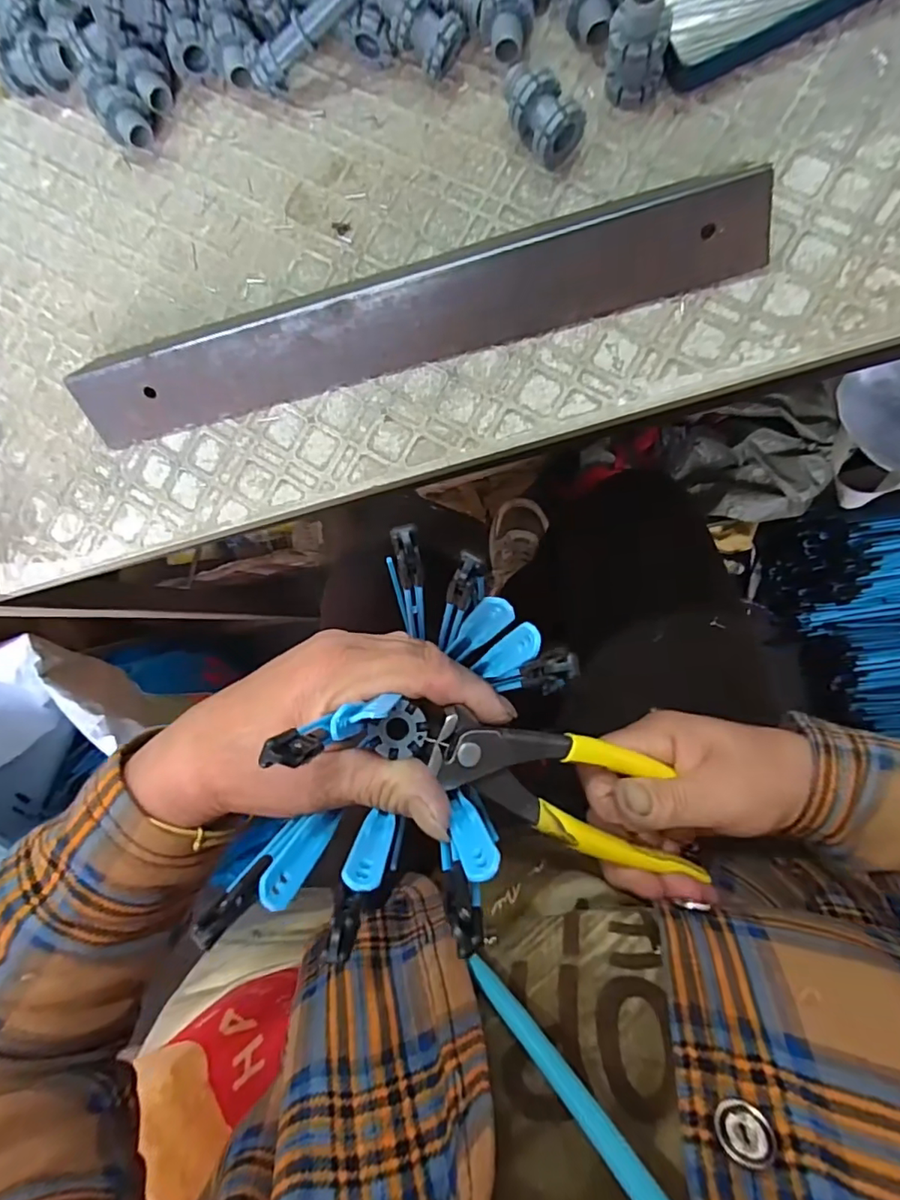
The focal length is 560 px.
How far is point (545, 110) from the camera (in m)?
0.23
